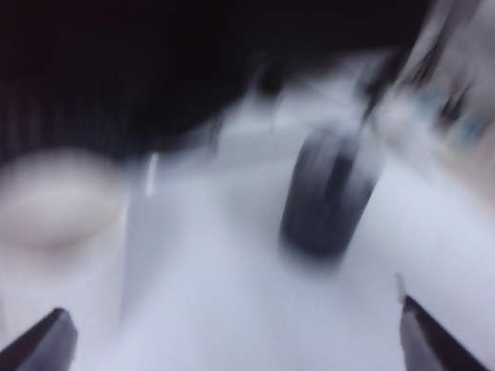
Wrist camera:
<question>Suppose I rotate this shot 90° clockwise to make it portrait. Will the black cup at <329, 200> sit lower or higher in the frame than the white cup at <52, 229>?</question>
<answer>lower</answer>
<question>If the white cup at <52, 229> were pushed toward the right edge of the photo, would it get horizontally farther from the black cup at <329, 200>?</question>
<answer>no</answer>
